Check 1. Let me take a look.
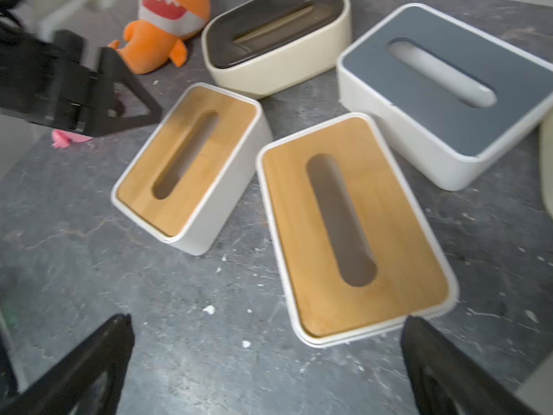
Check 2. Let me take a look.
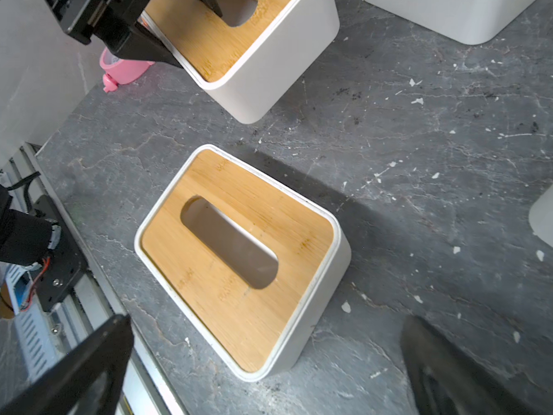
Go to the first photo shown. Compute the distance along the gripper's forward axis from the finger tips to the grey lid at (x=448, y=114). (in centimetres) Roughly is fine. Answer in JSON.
{"result_cm": 19}
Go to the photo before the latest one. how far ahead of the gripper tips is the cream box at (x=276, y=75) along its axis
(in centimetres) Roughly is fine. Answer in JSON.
{"result_cm": 32}
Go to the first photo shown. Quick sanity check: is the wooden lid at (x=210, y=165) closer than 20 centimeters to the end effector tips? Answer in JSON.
{"result": false}
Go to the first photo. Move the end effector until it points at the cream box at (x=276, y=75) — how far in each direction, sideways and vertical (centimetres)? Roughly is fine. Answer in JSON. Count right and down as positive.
{"right_cm": 0, "down_cm": -3}
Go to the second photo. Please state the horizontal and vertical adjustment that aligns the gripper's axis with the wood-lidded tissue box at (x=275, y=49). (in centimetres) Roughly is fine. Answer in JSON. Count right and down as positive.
{"right_cm": 0, "down_cm": -7}
